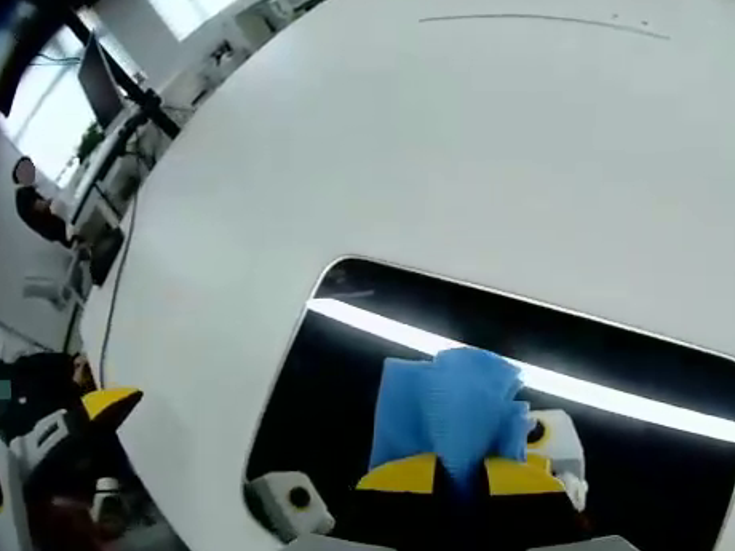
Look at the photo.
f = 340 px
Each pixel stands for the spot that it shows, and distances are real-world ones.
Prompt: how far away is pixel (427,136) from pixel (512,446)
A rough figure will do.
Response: Just about 20 centimeters.

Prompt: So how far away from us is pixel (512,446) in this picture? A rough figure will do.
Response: The camera is 9 centimeters from pixel (512,446).

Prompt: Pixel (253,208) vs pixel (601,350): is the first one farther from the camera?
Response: yes

